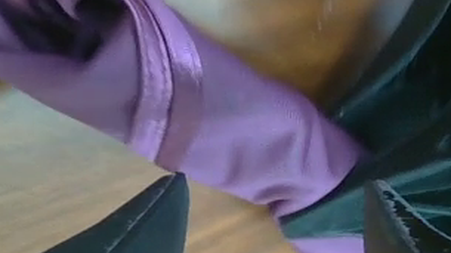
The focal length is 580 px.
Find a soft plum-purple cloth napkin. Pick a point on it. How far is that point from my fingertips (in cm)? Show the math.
Where the fingertips would meet: pixel (273, 189), depth ≈ 14.8 cm
Soft plum-purple cloth napkin: pixel (67, 28), depth ≈ 15.6 cm
Ahead = object depth - fingertip depth = 15.6 - 14.8 = 0.8 cm
Right of the fingertips ≈ -5.6 cm
Down from the fingertips ≈ -4.2 cm
Straight-line distance = √(ahead² + right² + down²) = √(0.8² + (-5.6)² + (-4.2)²) = 7.0 cm
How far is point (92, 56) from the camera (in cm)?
15.5
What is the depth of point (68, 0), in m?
0.151
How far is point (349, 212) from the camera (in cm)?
22.0
